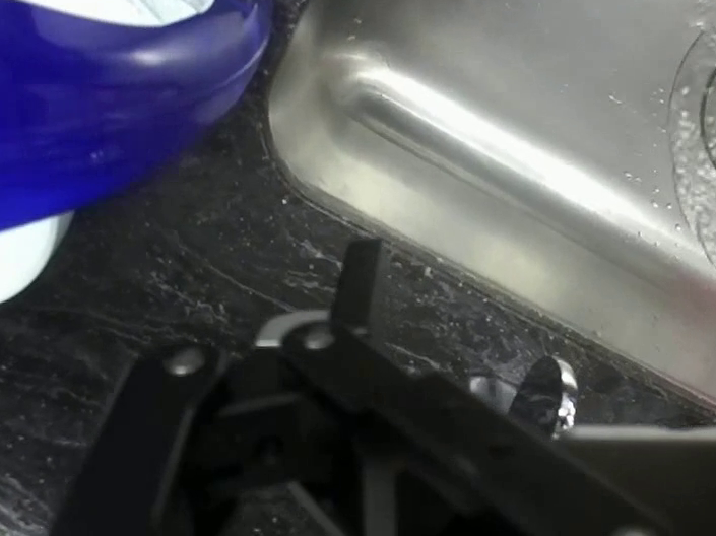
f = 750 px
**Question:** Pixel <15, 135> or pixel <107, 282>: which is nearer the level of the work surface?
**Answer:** Pixel <107, 282>

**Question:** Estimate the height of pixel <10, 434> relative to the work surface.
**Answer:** 63 mm

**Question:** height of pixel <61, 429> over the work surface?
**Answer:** 51 mm

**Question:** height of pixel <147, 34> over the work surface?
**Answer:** 116 mm

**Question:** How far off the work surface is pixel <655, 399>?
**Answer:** 0 mm

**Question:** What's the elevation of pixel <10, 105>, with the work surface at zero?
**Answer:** 153 mm

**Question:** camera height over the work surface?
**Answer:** 287 mm

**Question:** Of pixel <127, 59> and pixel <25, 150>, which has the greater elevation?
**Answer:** Pixel <25, 150>

